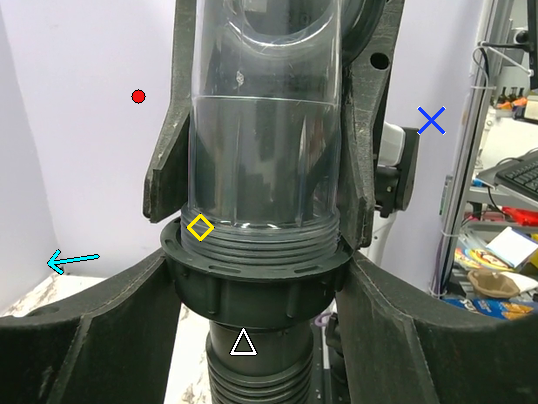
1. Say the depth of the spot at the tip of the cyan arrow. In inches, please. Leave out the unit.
37.3
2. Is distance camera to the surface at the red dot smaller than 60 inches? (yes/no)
yes
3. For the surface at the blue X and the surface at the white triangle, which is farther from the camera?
surface at the blue X
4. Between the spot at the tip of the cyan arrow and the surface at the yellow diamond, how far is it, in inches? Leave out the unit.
41.2
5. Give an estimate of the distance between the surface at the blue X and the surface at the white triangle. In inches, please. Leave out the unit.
30.1
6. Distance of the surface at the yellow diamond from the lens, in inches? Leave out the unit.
4.0
